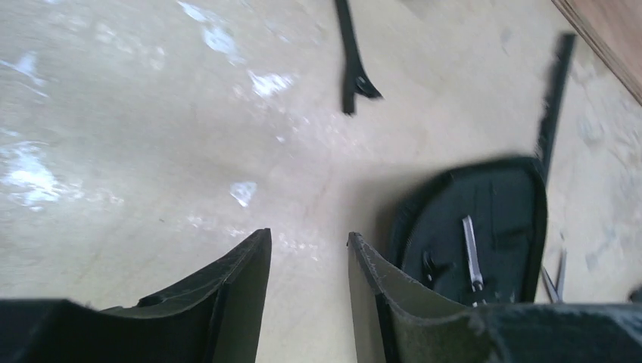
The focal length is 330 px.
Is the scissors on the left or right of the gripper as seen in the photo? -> right
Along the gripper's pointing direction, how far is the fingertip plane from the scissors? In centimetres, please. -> roughly 7.3 centimetres
